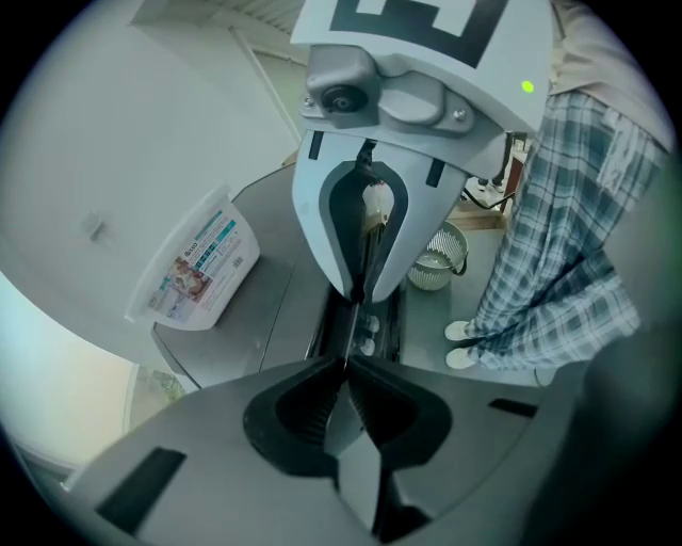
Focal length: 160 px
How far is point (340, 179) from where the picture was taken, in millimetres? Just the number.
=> 104
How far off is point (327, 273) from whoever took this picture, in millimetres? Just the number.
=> 130
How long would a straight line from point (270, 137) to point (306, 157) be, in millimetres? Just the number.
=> 1674
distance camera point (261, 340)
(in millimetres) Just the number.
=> 134
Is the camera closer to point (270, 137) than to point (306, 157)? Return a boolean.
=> false
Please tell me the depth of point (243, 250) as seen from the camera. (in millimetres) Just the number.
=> 176
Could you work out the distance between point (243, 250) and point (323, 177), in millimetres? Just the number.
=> 133
